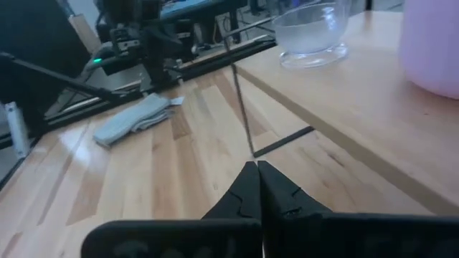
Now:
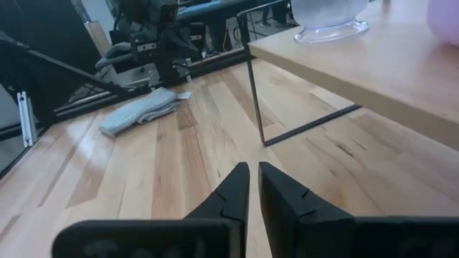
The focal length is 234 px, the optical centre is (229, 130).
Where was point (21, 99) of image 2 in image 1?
[10, 110]
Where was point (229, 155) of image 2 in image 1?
[224, 167]
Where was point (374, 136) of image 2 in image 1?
hidden
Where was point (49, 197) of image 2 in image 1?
[48, 213]
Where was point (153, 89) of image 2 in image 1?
[145, 94]
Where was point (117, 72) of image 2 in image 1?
[108, 74]
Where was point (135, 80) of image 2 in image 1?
[125, 83]
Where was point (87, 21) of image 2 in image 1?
[71, 14]
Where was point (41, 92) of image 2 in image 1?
[30, 102]
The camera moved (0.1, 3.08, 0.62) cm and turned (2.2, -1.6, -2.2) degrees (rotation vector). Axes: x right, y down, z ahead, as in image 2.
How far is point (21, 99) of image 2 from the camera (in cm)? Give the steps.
Match in image 1: (10, 110)
Lens distortion: small
Corrected for the turn = (10, 110) rotated by (-2.2, 1.6, 2.2) degrees = (23, 111)
Parallax in y = 111 - 99 = 12 px
Pixels from centre = 111 - 130 = -19 px
Depth = (focal length · move down - pixels from centre · move ahead) / parallax = (234 · 3.08 - (-19) · 0.62) / 12 = (720.72 - (-11.78)) / 12 = 732.5 / 12 = 61.0 cm
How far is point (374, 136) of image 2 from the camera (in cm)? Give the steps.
Match in image 1: hidden, so can't triangulate
Depth ≈ 30.1 cm
